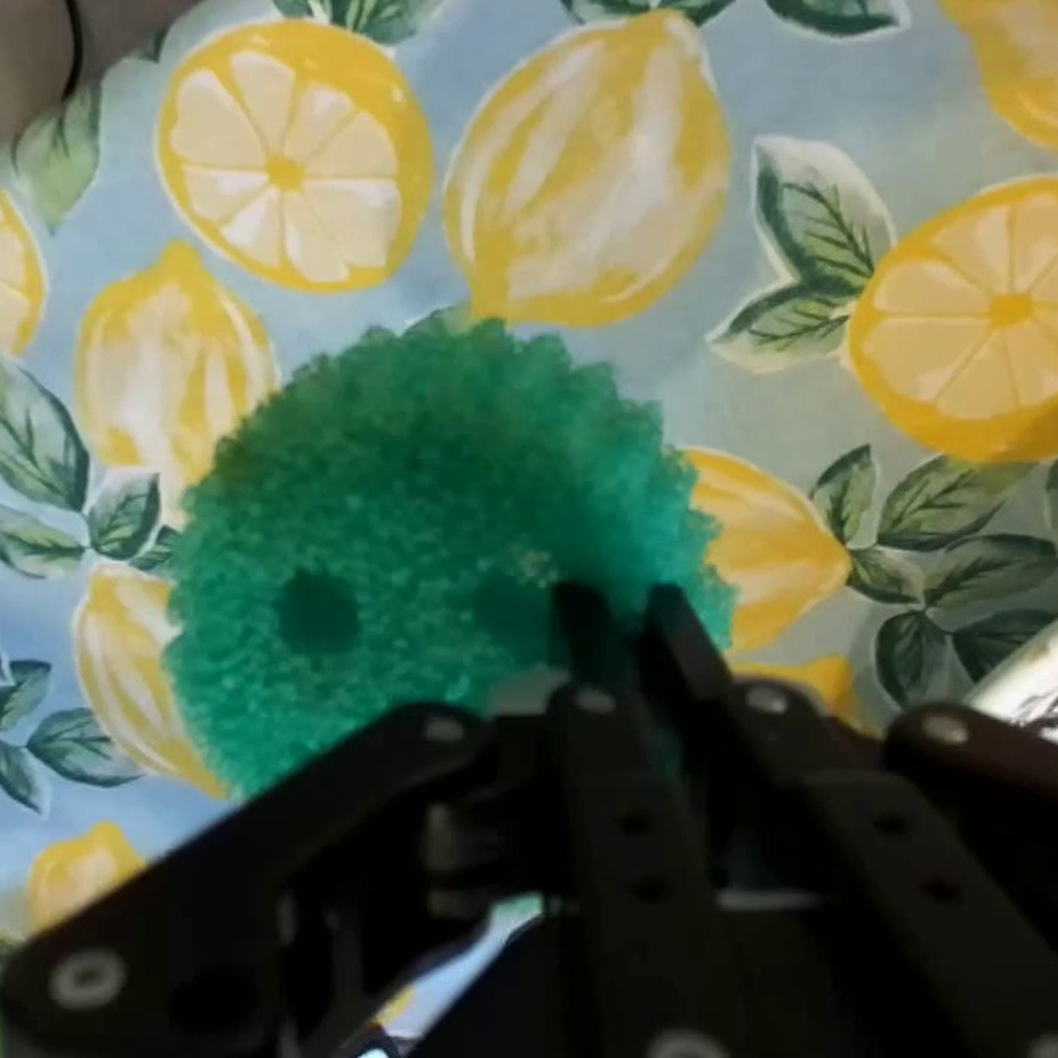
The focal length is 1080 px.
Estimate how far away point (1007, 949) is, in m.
0.079
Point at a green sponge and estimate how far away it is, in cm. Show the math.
Position in the image: (398, 531)
Endpoints: (171, 607), (674, 449)
Span in pixels = sqrt((674 - 171)^2 + (607 - 449)^2) = 527 px
Real span ≈ 8.6 cm
Distance = focal length * real span / span in pixels = 1080 * 8.6 / 527 = 17.6 cm
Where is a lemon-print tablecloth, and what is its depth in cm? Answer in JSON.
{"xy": [811, 88], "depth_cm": 27.7}
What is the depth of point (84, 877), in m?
0.418
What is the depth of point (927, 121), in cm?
27.4
